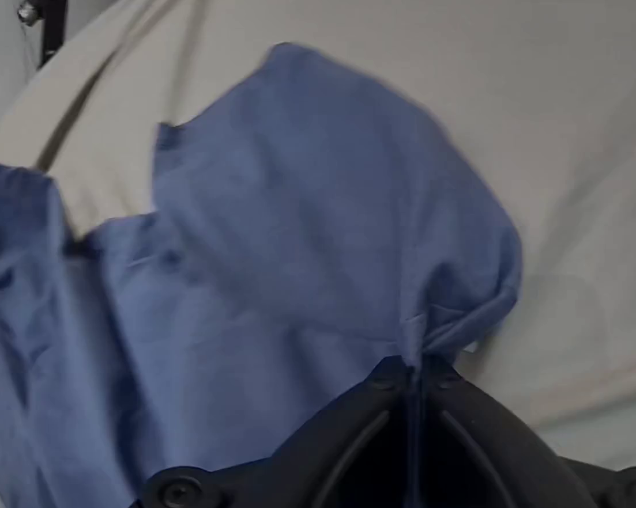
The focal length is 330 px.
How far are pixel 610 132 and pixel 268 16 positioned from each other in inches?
11.98

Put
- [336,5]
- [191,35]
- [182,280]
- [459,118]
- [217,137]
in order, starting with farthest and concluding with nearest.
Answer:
[191,35] → [336,5] → [217,137] → [182,280] → [459,118]

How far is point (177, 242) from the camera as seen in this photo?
18.9 centimetres

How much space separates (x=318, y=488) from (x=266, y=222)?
0.431 feet

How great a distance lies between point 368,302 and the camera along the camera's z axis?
14.0 cm

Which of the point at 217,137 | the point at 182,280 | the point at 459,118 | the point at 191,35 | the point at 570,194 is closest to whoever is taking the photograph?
the point at 570,194

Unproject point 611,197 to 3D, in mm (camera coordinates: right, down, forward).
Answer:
(132, -24, 105)

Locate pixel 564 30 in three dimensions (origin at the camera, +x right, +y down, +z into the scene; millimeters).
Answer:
(178, -174, 160)

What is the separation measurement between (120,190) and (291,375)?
0.17m

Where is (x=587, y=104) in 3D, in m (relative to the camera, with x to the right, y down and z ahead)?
(0.150, -0.086, 0.128)

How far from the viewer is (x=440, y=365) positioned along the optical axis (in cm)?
9.4

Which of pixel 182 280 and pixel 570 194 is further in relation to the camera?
pixel 182 280

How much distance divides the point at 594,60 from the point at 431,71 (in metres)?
0.12

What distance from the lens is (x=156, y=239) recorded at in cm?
19.7

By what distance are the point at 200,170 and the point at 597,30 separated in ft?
1.06

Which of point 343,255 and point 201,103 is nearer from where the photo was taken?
point 343,255

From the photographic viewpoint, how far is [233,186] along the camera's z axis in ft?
0.60

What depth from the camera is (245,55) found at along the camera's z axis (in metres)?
0.24

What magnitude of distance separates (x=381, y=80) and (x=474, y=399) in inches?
6.92

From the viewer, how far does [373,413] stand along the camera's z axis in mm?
77

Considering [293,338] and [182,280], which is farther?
[182,280]

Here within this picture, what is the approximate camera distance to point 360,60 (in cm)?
19.1

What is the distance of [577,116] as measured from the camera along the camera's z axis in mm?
127
